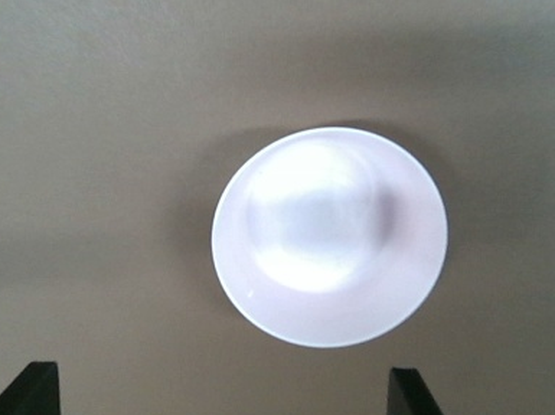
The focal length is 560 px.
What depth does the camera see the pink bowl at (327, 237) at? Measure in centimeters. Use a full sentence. Measured from the camera, the pink bowl at (327, 237) is 32.0 cm away.
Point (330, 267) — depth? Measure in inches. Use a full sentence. Measured from the camera, point (330, 267) is 12.7 in away.
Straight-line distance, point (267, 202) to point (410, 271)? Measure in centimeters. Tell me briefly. Straight-line distance, point (267, 202) to point (410, 271): 8.5 cm.
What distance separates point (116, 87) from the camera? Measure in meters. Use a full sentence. The depth of point (116, 87) is 0.293 m.
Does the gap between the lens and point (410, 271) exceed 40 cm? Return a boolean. false
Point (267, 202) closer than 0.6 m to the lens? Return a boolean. true
